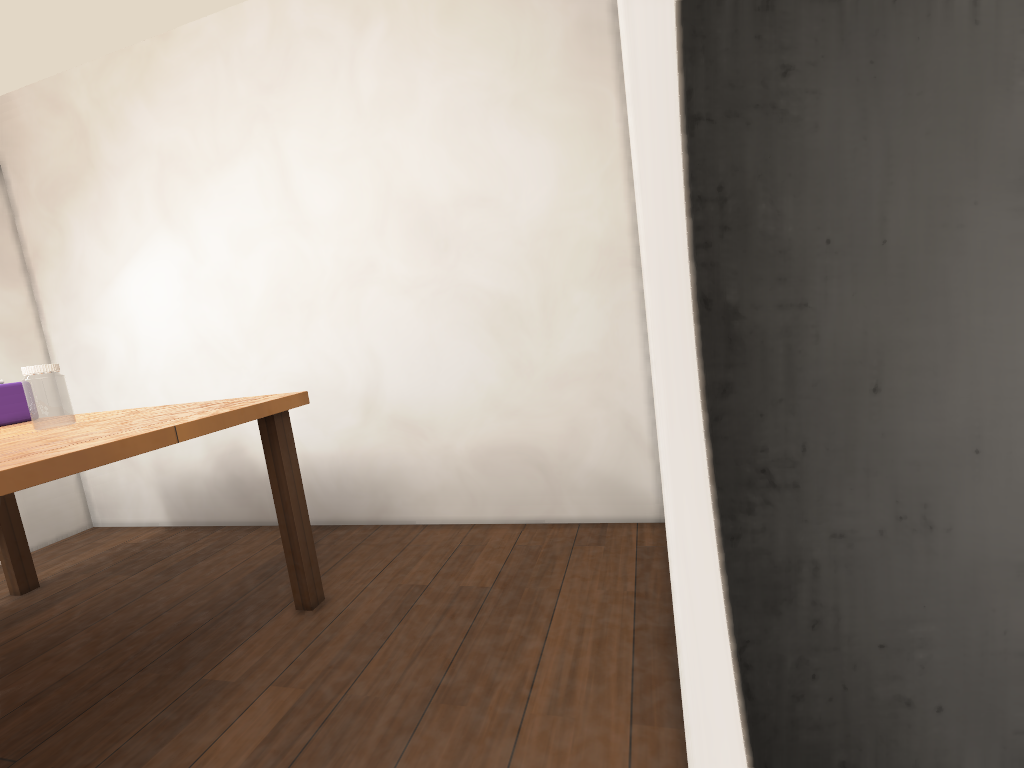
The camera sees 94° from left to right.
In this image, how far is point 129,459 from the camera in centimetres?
270.3

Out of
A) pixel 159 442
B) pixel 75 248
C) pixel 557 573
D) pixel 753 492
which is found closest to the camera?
pixel 753 492

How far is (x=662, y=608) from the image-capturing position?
1.418 meters

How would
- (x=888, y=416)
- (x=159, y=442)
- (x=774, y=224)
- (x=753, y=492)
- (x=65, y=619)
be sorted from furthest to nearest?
1. (x=65, y=619)
2. (x=159, y=442)
3. (x=753, y=492)
4. (x=774, y=224)
5. (x=888, y=416)

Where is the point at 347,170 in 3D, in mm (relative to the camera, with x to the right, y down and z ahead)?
(-712, -924, 2079)

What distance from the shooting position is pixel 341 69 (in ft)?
6.606

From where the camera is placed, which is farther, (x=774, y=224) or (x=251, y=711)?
(x=251, y=711)

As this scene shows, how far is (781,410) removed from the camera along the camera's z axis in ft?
0.800

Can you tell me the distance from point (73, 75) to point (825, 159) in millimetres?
3496

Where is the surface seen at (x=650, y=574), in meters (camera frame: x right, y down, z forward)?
(0.462, 0.636, 1.603)

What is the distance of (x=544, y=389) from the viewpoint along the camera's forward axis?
2005mm

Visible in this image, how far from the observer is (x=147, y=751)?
44.82 inches

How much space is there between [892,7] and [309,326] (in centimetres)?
238.8

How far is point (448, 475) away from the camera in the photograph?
2.189 metres

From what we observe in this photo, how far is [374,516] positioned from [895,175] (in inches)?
96.10

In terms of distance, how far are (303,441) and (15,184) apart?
215.5 cm

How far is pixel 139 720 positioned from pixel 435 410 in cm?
133.4

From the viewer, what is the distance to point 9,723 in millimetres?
1294

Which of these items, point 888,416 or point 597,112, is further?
point 597,112

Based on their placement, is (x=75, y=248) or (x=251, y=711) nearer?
(x=251, y=711)

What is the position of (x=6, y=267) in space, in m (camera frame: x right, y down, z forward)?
(-2.722, -0.627, 2.587)

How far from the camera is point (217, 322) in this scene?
2.391m

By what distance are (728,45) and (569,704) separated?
4.122 feet
